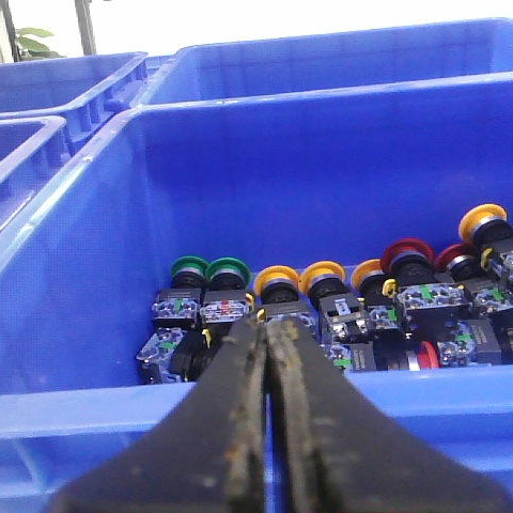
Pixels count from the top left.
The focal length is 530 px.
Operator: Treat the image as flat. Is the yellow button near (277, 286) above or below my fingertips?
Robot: Above
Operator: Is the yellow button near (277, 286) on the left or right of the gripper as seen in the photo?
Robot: Right
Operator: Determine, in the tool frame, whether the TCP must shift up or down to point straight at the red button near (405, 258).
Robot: Down
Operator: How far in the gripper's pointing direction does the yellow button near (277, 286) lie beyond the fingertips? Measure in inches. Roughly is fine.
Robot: 10 inches
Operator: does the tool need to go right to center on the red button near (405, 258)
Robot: Yes
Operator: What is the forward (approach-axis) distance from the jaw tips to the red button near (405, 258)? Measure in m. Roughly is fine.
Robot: 0.26 meters
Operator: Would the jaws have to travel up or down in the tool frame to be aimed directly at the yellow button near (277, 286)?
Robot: Down
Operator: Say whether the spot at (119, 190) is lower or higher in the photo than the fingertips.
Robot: Higher
